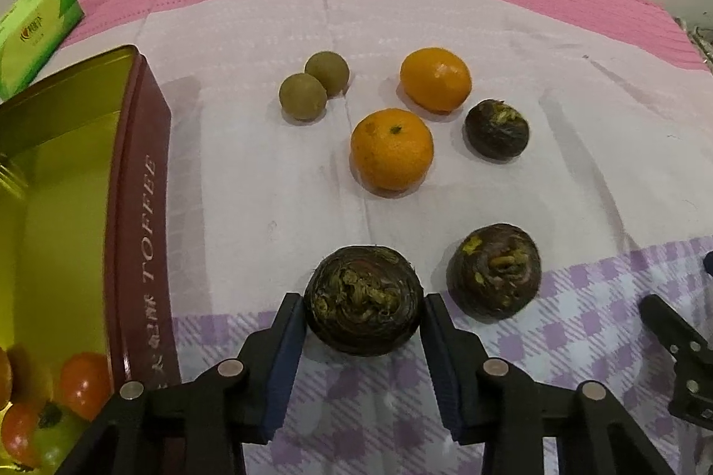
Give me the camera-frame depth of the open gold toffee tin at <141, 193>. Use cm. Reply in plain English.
The estimated depth of the open gold toffee tin at <141, 193> from the camera is 12.0 centimeters.
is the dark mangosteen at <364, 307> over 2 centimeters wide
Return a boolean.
True
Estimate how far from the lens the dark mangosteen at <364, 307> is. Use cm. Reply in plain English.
Seen from the camera, the dark mangosteen at <364, 307> lies at a depth of 10.3 centimeters.
